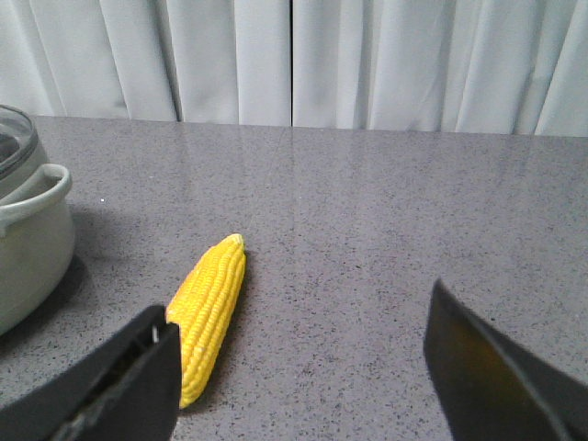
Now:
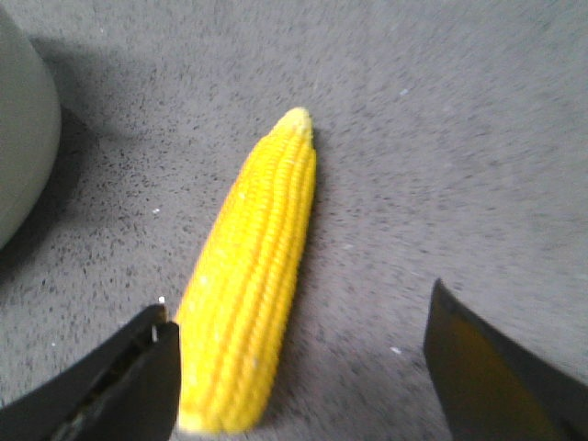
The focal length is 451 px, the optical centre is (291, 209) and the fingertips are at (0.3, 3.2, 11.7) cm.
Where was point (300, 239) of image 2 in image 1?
[233, 297]
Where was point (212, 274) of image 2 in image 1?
[177, 307]
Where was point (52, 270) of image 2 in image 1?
[57, 335]
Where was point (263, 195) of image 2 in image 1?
[211, 269]
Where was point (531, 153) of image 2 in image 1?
[379, 261]
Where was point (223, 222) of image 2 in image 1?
[185, 285]
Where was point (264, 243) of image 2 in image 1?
[210, 293]
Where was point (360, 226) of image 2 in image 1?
[273, 301]
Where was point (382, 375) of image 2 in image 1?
[283, 379]
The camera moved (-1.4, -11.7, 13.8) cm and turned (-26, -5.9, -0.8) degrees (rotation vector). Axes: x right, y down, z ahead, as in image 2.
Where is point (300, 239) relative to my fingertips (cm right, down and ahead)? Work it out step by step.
Same point in image 1: (233, 297)
Lens distortion: small
Corrected for the turn = (233, 297) rotated by (26, 5.9, 0.8) degrees = (280, 88)
Disparity in y = 88 - 239 = -151 px
Pixels from centre = 88 - 209 = -121 px
Depth = (focal length * move down - pixels from centre * move ahead) / disparity = (451 * (-11.7) - (-121) * 13.8) / (-151) = (-5276.7 - (-1669.8)) / (-151) = -3606.9 / (-151) = 23.9 cm
Right of the camera = (x - centre x) * depth / focal length = (300 - 291) * 23.9 / 451 = 0.5 cm
Down from the camera = (y - centre y) * depth / focal length = (239 - 209) * 23.9 / 451 = 1.6 cm
From the fingertips = (right, down, depth) - fingertips = (0.5, 1.6, 23.9) - (0.3, 3.2, 11.7) = (0.2, -1.6, 12.2) cm
Between the fingers? no
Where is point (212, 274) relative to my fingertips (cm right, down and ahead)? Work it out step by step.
Same point in image 1: (177, 307)
Lens distortion: small
Corrected for the turn = (177, 307) rotated by (26, 5.9, 0.8) degrees = (226, 97)
Disparity in y = 97 - 274 = -177 px
Pixels from centre = 97 - 209 = -112 px
Depth = (focal length * move down - pixels from centre * move ahead) / disparity = (451 * (-11.7) - (-112) * 13.8) / (-177) = (-5276.7 - (-1545.6)) / (-177) = -3731.1 / (-177) = 21.1 cm
Right of the camera = (x - centre x) * depth / focal length = (212 - 291) * 21.1 / 451 = -3.7 cm
Down from the camera = (y - centre y) * depth / focal length = (274 - 209) * 21.1 / 451 = 3.0 cm
From the fingertips = (right, down, depth) - fingertips = (-3.7, 3.0, 21.1) - (0.3, 3.2, 11.7) = (-4.0, -0.2, 9.4) cm
Between the fingers? no
